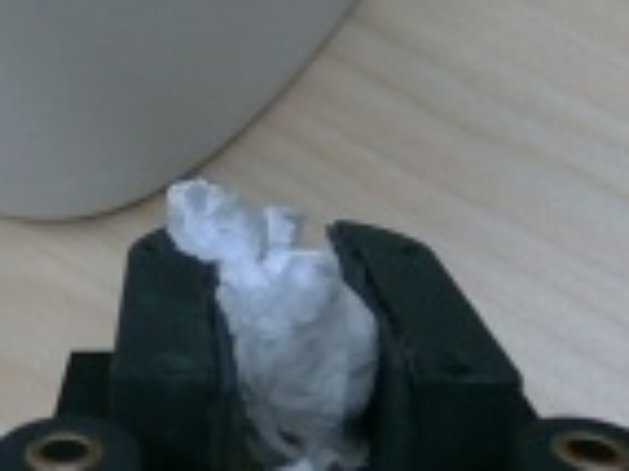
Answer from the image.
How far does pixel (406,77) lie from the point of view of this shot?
9.4 inches.
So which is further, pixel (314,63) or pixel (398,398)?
Pixel (314,63).
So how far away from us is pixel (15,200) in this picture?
8.1 inches.
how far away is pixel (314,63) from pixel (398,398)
6.6 inches.
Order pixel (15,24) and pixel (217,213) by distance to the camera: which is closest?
Pixel (217,213).
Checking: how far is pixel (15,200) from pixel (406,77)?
3.9 inches.
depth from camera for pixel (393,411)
3.3 inches.
